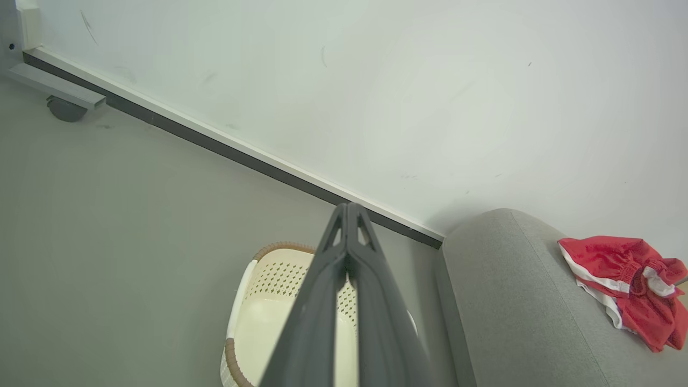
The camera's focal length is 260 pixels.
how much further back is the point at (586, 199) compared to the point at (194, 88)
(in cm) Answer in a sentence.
The depth offset of the point at (586, 199) relative to the point at (194, 88) is 21.5 centimetres.
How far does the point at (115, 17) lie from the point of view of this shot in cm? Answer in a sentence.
The depth at the point at (115, 17) is 47.8 centimetres.
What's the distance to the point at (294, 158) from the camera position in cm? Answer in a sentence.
Looking through the camera, the point at (294, 158) is about 70.0 centimetres away.
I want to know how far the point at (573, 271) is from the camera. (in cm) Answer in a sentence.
The estimated depth of the point at (573, 271) from the camera is 52.0 centimetres.
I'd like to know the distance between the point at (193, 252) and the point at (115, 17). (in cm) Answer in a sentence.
The estimated distance from the point at (115, 17) to the point at (193, 252) is 48.7 centimetres.
